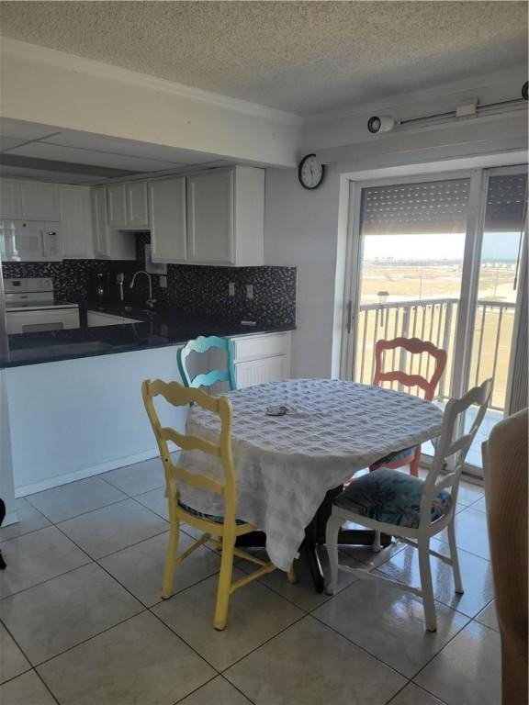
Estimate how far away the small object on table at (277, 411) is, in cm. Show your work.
Edges: (265, 412), (288, 410)
True size ≈ 10.4 cm
Apparent size = √((288 - 265)² + (412 - 410)²) = 23 px
Focal length ≈ 510 px
Depth = focal length · true size / apparent size = 510 · 10.4 / 23 = 230.6 cm
